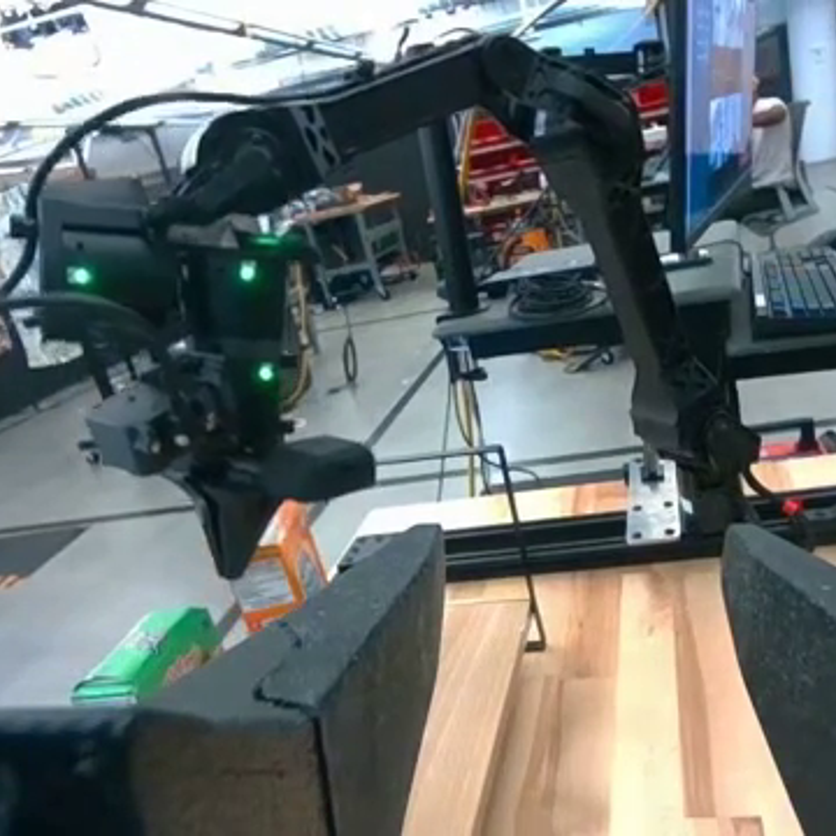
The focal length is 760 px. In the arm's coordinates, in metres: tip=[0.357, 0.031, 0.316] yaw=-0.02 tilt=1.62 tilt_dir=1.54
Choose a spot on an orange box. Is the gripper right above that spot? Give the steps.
Orange box: at (282, 579)
Where the gripper would land: below the picture
Offset right in the picture ≈ -0.206 m
Offset up in the picture ≈ 0.357 m
Picture right, in the arm's axes = (cos(yaw), sin(yaw)) = (cos(-0.02), sin(-0.02)) = (1.000, -0.020)
Picture up, in the arm's axes = (-sin(yaw), cos(yaw)) = (0.020, 1.000)
Move = offset right × picture right + offset up × picture up = -0.206 × (1.000, -0.020) + 0.357 × (0.020, 1.000) = (-0.199, 0.361) m
Target = tip + move = (0.357, 0.031) + (-0.199, 0.361) = (0.158, 0.392) m
Length of the move = √((-0.199)² + 0.361²) = 0.412 m
Lined up (within 0.02 m)? 0.412 ≥ 0.02, so no
